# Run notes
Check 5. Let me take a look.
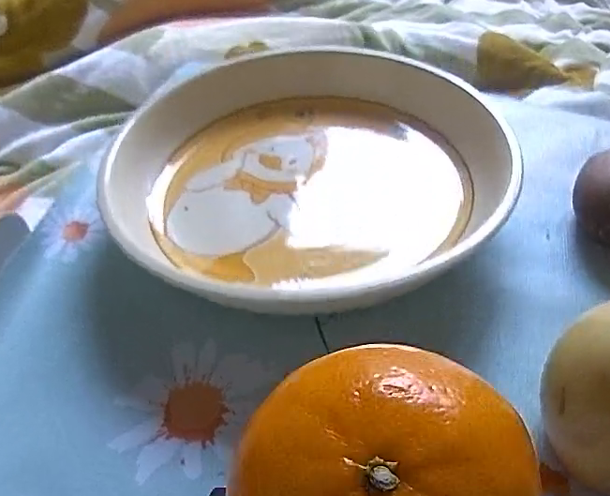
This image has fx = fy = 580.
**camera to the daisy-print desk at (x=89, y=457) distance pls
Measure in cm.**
around 19.9 centimetres

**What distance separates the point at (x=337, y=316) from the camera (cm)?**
around 24.0 centimetres

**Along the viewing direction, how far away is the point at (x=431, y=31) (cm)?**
around 75.3 centimetres

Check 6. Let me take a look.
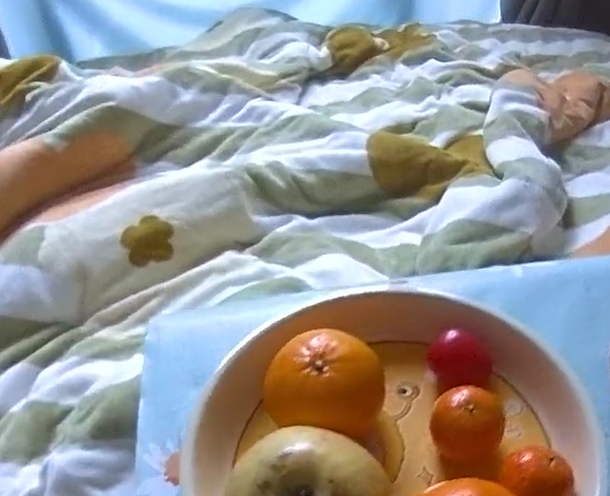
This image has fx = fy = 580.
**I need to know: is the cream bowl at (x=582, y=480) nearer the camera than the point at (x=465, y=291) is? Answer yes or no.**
yes

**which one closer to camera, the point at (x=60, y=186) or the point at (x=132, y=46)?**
the point at (x=60, y=186)

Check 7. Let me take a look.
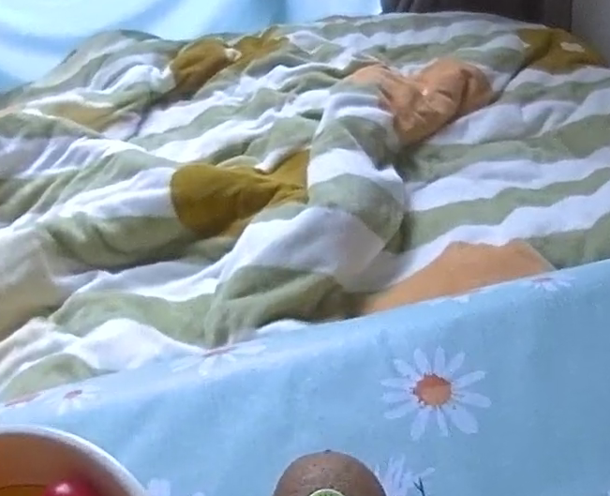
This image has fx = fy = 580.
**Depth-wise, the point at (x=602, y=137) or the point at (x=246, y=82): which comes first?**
the point at (x=602, y=137)

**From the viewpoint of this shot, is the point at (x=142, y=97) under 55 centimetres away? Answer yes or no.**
no

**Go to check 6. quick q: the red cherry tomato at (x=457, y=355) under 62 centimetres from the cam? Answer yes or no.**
yes

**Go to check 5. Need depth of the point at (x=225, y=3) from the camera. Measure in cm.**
around 84.6 centimetres

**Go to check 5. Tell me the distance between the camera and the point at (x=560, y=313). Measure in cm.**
around 23.4 centimetres

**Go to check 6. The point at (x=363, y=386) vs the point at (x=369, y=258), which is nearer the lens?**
the point at (x=363, y=386)

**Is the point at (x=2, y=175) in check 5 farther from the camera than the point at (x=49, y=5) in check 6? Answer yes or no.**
no

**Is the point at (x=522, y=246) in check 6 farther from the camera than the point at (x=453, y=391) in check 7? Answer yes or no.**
yes

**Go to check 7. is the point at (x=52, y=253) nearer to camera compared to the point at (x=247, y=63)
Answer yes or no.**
yes

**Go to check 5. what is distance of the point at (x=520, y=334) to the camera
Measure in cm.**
around 22.8 centimetres

